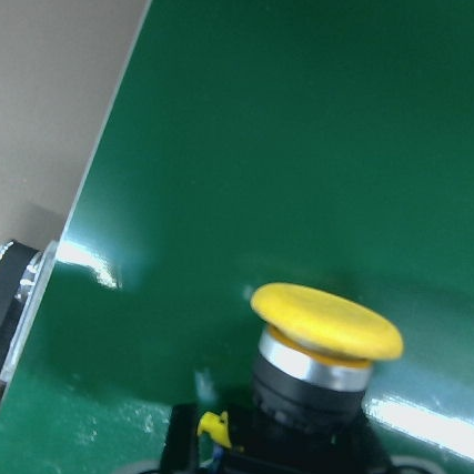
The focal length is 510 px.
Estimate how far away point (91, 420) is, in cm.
15.9
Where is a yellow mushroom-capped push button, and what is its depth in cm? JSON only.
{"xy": [326, 324], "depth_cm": 12.0}
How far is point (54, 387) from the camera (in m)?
0.157
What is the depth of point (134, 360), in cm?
15.6
